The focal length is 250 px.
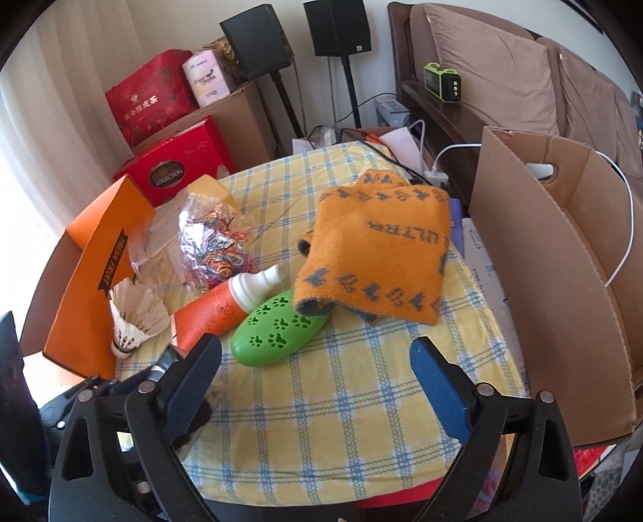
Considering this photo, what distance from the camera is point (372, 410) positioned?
0.14 metres

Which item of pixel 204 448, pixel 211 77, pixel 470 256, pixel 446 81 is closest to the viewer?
pixel 204 448

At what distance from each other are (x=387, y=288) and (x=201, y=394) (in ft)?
0.37

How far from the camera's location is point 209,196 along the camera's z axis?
20.9 centimetres

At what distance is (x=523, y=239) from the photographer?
7.07 inches

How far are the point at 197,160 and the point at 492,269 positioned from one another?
642 millimetres

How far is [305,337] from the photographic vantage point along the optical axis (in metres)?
0.16

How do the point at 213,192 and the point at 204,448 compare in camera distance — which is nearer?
the point at 204,448

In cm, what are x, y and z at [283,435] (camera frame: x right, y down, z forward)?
(-2.1, 11.2, 13.5)

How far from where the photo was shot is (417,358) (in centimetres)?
10.0

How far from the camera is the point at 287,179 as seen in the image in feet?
1.03

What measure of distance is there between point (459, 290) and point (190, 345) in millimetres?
221

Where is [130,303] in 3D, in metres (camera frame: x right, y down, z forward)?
(-0.182, 0.037, 0.194)

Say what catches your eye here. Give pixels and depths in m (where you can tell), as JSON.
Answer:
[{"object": "sock", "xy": [382, 249], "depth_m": 0.154}, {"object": "green case", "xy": [277, 331], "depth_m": 0.158}, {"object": "large open cardboard box", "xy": [563, 261]}]

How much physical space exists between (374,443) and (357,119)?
96.0cm

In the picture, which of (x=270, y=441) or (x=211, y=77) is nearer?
(x=270, y=441)

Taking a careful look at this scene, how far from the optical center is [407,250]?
0.518ft

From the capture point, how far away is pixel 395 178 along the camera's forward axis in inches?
8.49
